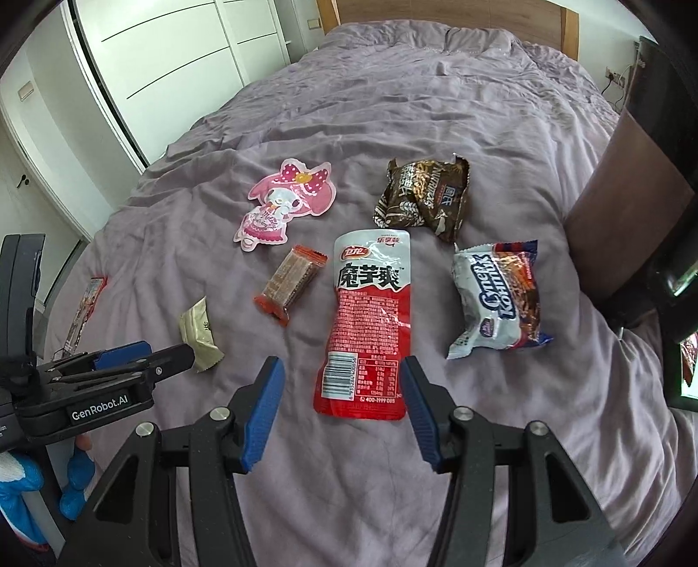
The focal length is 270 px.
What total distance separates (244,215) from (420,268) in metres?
0.18

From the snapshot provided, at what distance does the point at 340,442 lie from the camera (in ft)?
0.48

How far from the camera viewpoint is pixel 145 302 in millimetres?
235

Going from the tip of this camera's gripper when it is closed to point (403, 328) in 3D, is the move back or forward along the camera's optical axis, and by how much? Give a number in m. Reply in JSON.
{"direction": "forward", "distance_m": 0.043}

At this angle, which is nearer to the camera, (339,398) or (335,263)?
(339,398)

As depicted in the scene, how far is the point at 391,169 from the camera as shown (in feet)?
0.80

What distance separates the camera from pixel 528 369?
0.469 ft

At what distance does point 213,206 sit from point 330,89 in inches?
14.04

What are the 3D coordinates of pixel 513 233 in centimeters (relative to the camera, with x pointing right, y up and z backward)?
(14.6, 5.0, -19.0)

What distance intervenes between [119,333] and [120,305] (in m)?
0.05

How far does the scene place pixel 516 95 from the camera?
0.35 meters

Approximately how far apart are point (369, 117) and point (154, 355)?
37.7 cm

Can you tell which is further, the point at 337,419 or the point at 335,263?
the point at 335,263

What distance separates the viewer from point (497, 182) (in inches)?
8.62

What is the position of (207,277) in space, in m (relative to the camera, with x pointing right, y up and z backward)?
(-0.125, 0.014, -0.231)

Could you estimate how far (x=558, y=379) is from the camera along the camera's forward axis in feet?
0.42

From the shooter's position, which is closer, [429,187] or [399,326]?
[399,326]

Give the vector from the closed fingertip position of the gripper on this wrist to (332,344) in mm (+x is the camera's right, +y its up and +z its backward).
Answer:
(-7, 2, -45)

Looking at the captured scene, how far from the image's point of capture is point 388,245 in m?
0.20

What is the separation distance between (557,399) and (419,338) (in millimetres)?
109

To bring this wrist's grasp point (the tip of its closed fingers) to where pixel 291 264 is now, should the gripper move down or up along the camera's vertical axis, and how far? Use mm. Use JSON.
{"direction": "up", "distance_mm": 58}

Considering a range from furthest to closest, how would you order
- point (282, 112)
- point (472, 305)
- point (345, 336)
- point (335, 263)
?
point (282, 112), point (335, 263), point (345, 336), point (472, 305)

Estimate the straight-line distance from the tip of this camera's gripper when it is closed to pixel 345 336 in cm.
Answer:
4.5

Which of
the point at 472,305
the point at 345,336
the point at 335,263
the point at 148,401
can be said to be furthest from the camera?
the point at 335,263

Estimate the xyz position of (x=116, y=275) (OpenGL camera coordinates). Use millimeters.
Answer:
(-333, 25, -296)

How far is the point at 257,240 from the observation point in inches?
9.23

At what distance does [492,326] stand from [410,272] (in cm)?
7.3
